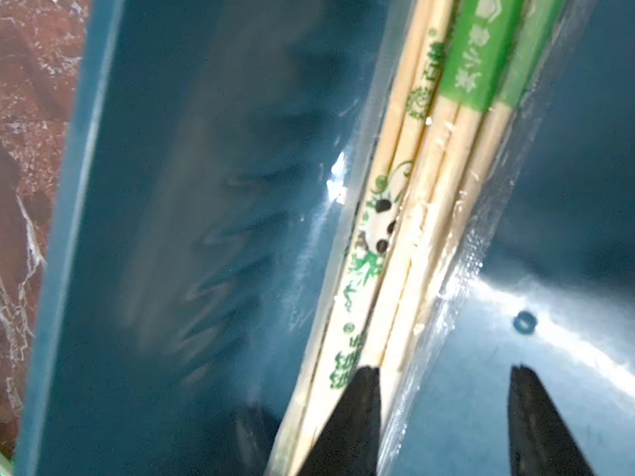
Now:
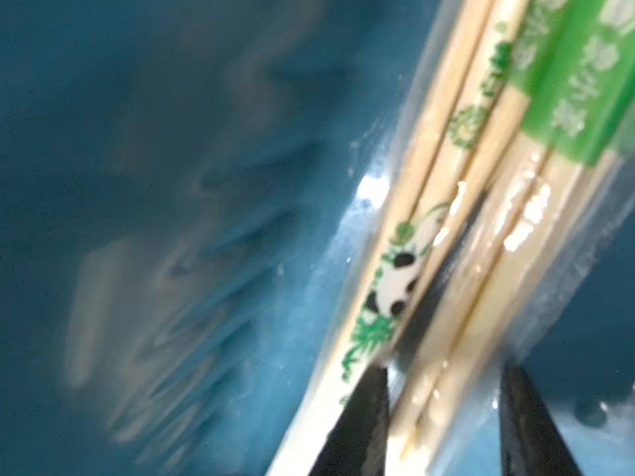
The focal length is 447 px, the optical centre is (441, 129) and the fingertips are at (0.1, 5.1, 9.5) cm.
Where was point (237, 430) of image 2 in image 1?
[254, 361]
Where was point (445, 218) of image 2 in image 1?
[410, 172]
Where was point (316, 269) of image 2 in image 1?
[318, 217]
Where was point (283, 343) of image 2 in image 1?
[293, 281]
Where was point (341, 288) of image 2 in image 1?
[337, 232]
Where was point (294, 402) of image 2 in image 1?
[303, 336]
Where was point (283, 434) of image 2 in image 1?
[294, 371]
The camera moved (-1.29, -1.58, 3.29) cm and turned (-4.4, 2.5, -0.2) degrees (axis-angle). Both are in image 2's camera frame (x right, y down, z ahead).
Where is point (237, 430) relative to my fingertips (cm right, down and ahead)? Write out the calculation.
In image 1: (254, 361)
Lens distortion: small
Without the rotation = (254, 361) rotated by (4.4, -2.5, 0.2) degrees = (237, 322)
Shift in y = 322 − 430 = -108 px
Pixels from centre = 322 − 129 = 193 px
Depth = (focal length × move down − pixels from centre × move ahead) / shift = (447 × (-1.58) − 193 × 3.29) / (-108) = (-706.26 − 634.97) / (-108) = -1341.23 / (-108) = 12.4 cm
Right of the camera ≈ -5.7 cm
Down from the camera ≈ 7.8 cm
From the fingertips = (right, down, depth) − fingertips = (-5.7, 7.8, 12.4) − (0.1, 5.1, 9.5) = (-5.8, 2.7, 2.9) cm
Between the fingers? no
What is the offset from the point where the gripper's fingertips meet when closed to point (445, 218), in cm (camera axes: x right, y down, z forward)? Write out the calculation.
In image 1: (410, 172)
Lens distortion: small
Without the rotation = (410, 172) rotated by (4.4, -2.5, 0.2) degrees = (390, 137)
Shift in y = 137 − 218 = -81 px
Pixels from centre = 137 − 129 = 8 px
Depth = (focal length × move down − pixels from centre × move ahead) / shift = (447 × (-1.58) − 8 × 3.29) / (-81) = (-706.26 − 26.32) / (-81) = -732.58 / (-81) = 9.0 cm
Right of the camera = (x − centre x) × depth / focal length = (445 − 441) × 9.0 / 447 = 0.1 cm
Down from the camera = (y − centre y) × depth / focal length = (218 − 129) × 9.0 / 447 = 1.8 cm
From the fingertips = (right, down, depth) − fingertips = (0.1, 1.8, 9.0) − (0.1, 5.1, 9.5) = (0.0, -3.3, -0.5) cm
Between the fingers? no
